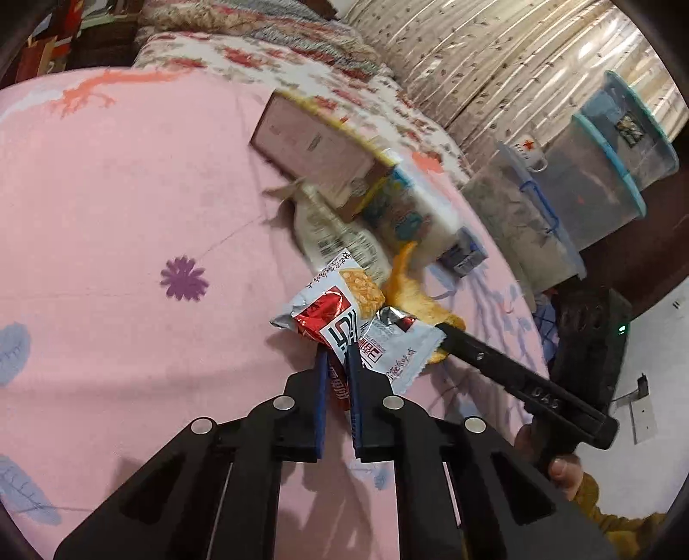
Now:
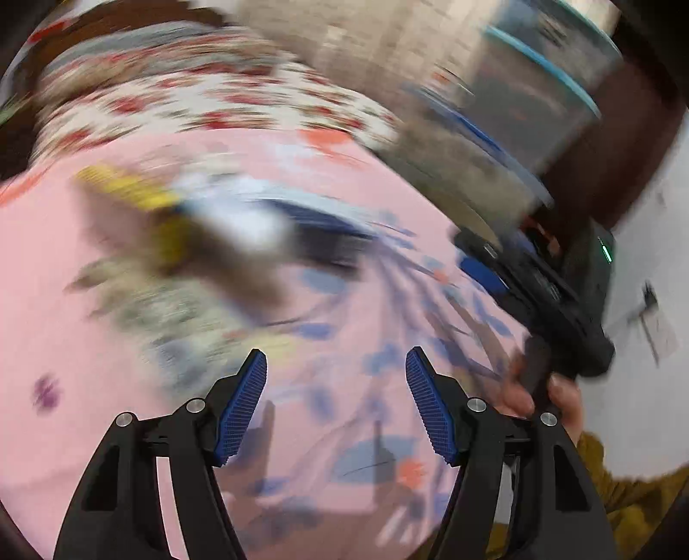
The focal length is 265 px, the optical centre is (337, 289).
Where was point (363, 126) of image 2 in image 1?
[442, 161]
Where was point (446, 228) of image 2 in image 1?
[507, 273]
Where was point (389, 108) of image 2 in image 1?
[464, 151]
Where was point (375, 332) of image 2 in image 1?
[471, 328]
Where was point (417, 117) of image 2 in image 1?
[495, 171]
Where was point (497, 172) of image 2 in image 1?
[549, 241]
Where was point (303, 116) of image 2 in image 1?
[397, 132]
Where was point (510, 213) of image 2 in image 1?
[552, 280]
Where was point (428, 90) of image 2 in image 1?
[514, 152]
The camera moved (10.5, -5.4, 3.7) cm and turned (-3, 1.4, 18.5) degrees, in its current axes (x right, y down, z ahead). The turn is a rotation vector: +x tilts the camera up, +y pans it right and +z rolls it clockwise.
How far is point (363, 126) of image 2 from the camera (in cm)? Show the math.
In image 1: (442, 161)
Lens distortion: too large to triangulate
Depth: about 86.1 cm
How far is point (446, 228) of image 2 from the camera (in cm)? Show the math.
In image 1: (507, 273)
Lens distortion: too large to triangulate
Depth: about 40.3 cm
